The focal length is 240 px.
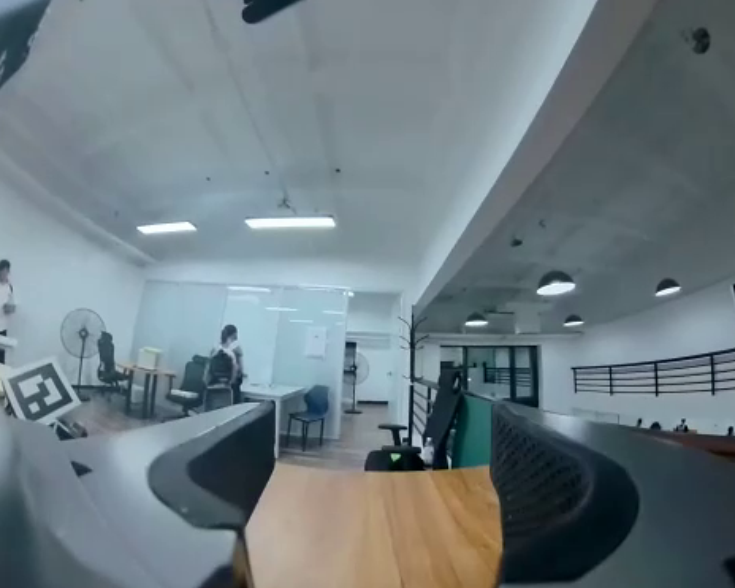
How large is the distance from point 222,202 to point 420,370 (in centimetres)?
568.8

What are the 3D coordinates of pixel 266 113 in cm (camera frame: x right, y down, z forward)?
(-121.8, -215.1, 235.6)

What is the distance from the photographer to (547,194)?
99.05 inches

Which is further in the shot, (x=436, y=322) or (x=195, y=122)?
(x=436, y=322)

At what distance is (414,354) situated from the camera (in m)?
2.510

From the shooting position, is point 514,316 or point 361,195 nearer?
point 361,195

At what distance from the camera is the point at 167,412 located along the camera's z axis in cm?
300.9

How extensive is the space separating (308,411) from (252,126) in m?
3.844

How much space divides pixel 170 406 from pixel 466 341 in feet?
20.877

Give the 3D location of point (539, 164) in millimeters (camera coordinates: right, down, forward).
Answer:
(867, -664, 963)

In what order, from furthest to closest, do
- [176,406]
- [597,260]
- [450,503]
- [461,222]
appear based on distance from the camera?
[597,260] → [176,406] → [461,222] → [450,503]

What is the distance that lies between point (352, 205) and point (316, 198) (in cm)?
61.1

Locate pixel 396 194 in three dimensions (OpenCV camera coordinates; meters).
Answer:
(0.451, -1.563, 3.560)

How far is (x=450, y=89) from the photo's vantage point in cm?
192.0

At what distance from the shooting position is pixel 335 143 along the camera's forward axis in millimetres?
2788

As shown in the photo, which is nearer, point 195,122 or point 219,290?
point 195,122

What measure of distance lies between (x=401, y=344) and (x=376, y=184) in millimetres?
2468

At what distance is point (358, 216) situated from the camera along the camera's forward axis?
408.9 cm

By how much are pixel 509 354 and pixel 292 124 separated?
264.98 inches

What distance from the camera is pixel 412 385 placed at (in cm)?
239.1

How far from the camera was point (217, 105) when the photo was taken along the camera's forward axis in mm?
2181

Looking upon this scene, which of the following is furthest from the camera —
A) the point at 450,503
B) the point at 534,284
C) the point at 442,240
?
the point at 534,284

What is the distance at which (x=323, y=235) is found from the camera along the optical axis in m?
4.155
